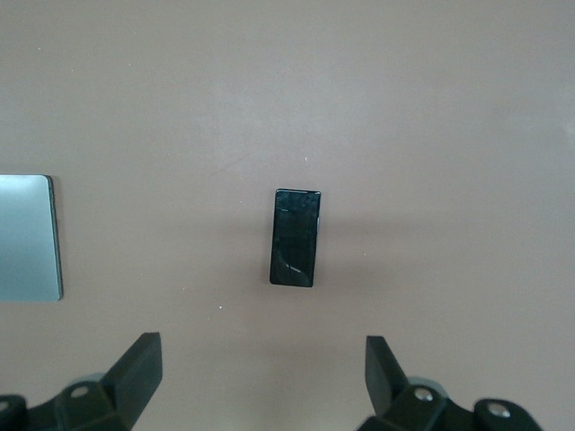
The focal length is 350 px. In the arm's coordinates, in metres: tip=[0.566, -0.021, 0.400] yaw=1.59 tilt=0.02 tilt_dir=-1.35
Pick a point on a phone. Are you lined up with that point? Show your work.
Phone: at (296, 211)
Spot straight below the gripper: (285, 224)
Error right in the image: about 0.017 m
Error up in the image: about 0.022 m
Image right, in the arm's axes = (cos(yaw), sin(yaw)) = (cos(1.59), sin(1.59)) = (-0.019, 1.000)
Image up, in the arm's axes = (-sin(yaw), cos(yaw)) = (-1.000, -0.019)
Move = error right * image right + error up * image up = 0.017 * (-0.019, 1.000) + 0.022 * (-1.000, -0.019) = (-0.022, 0.017) m
Goal = tip + move = (0.566, -0.021) + (-0.022, 0.017) = (0.544, -0.004) m
Length of the move = sqrt((-0.022)^2 + 0.017^2) = 0.028 m
Lined up (within 0.02 m)? 0.028 >= 0.02, so no
